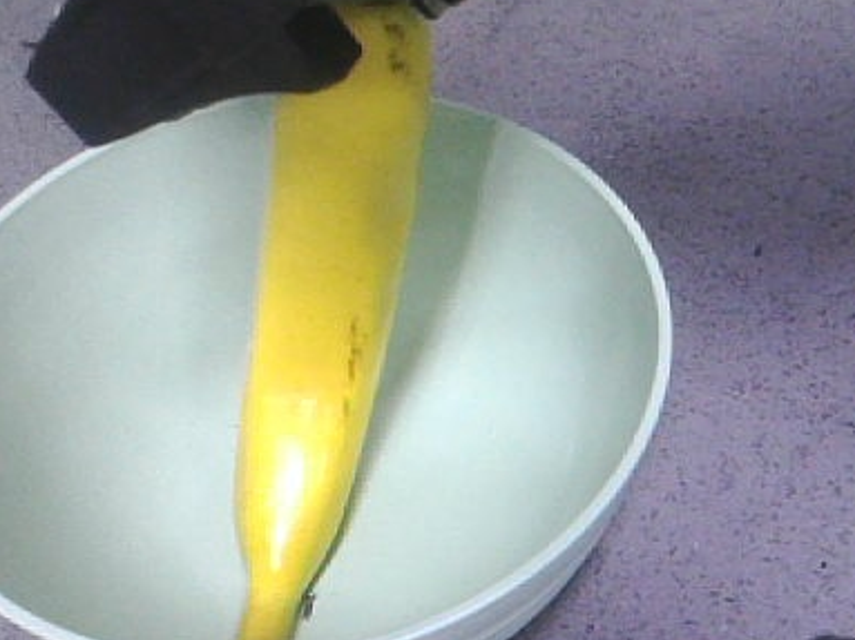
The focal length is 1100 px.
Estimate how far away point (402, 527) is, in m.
0.340
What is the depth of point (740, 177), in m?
0.454
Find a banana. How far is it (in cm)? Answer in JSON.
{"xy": [349, 139], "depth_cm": 27.6}
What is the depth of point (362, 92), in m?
0.268
